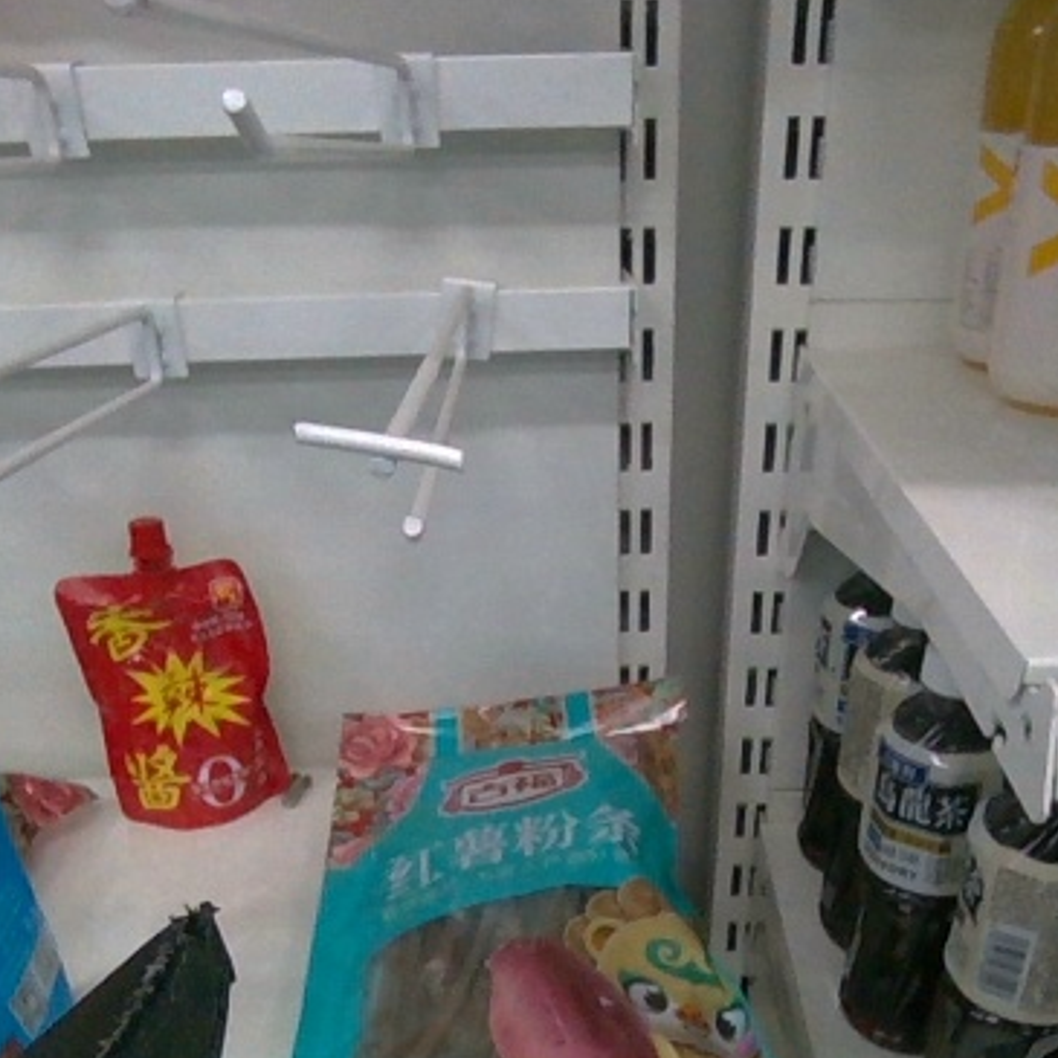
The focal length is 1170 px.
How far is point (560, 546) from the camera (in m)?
0.650
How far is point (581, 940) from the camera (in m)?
0.492
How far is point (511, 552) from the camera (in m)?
0.649
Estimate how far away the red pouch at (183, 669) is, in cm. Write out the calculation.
Real span ≈ 9.1 cm
Edge pixels: (95, 697), (264, 644)
Apparent span = √((264 − 95)² + (697 − 644)²) = 177 px
Distance from the camera = focal length × real span / apparent span = 1170 × 9.1 / 177 = 60.2 cm
